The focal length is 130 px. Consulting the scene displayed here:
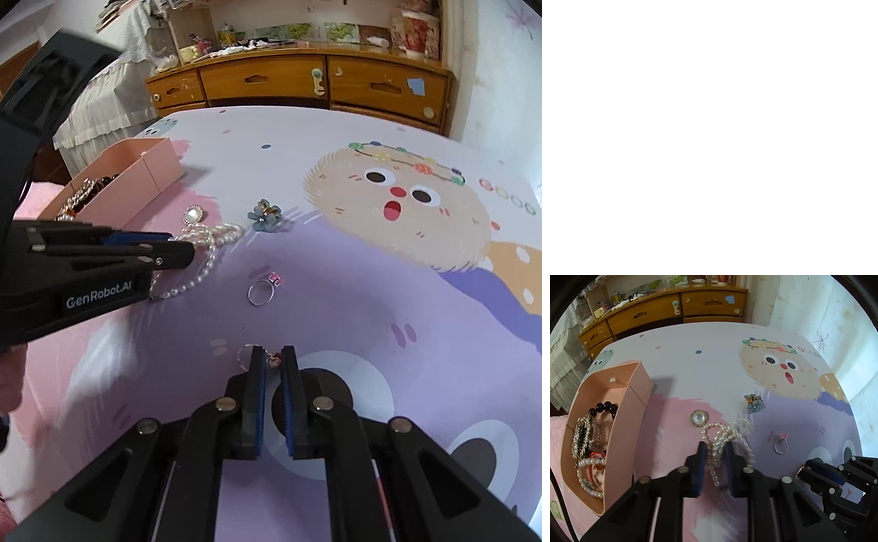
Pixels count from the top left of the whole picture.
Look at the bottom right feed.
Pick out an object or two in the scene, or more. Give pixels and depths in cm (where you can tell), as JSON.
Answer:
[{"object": "round pearl brooch", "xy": [699, 418], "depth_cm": 14.4}, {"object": "open pink cardboard box", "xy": [632, 406], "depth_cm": 11.7}, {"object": "pink stone", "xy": [780, 446], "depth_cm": 12.8}, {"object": "gold chain", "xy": [580, 435]}, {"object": "black bead bracelet", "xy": [603, 407]}, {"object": "pearl bracelet", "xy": [588, 472]}]

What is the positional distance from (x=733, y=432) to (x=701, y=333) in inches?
8.65

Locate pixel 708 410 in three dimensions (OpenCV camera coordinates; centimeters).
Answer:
(-0.6, -0.4, 14.8)

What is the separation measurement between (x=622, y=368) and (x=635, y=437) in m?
0.092

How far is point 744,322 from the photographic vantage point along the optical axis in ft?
1.902

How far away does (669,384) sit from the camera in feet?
0.544

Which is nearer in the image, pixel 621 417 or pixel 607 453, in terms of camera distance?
pixel 607 453

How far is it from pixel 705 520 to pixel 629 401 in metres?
0.146

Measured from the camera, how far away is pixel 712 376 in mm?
172

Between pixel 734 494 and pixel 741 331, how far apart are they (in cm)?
30.3

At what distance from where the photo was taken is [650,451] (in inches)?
4.93

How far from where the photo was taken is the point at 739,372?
177 mm

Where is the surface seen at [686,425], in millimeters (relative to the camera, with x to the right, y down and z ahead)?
(-30, 13, 140)

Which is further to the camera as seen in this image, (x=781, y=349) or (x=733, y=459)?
(x=781, y=349)

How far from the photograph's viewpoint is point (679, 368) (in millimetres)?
180

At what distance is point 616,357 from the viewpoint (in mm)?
210

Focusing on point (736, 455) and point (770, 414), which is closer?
point (736, 455)

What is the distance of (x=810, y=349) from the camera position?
23.5 cm
